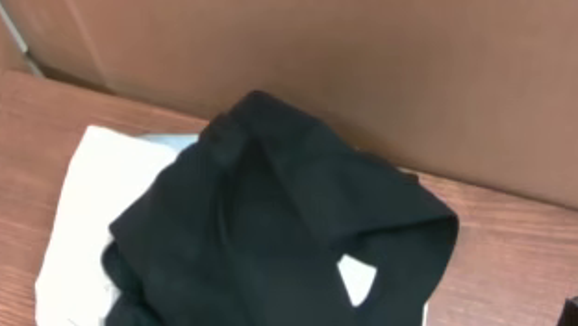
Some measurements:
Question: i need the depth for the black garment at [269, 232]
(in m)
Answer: 0.388 metres

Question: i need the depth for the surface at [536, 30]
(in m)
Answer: 0.382 metres

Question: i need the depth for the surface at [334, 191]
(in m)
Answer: 0.406 metres

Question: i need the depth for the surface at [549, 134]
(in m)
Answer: 0.482 metres

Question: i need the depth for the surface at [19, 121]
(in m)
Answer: 0.619 metres

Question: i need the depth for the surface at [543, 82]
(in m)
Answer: 0.426 metres

